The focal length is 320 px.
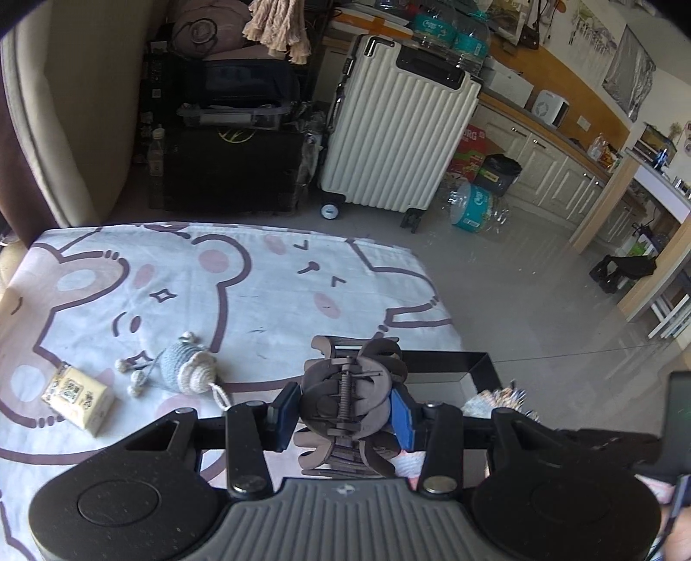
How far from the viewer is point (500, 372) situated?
70.1 centimetres

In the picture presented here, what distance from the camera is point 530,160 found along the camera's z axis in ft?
4.403

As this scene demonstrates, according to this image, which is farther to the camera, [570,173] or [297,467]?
[570,173]

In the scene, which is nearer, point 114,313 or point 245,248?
point 114,313

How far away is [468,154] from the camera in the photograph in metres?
1.088

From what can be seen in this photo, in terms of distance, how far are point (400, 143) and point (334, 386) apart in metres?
0.807

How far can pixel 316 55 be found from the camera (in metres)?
0.892

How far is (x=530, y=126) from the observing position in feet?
3.852

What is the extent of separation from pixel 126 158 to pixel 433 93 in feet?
2.641

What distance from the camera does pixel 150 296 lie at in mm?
362

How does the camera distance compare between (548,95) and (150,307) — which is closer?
(150,307)

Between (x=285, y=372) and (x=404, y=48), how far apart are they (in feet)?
2.462

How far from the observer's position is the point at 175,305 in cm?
36.5

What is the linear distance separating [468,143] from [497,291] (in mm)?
609

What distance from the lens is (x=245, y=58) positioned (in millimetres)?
566

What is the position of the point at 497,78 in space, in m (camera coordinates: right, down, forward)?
(0.737, -1.138, 1.103)

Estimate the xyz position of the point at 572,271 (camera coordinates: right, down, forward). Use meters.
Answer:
(1.128, -0.216, 1.290)
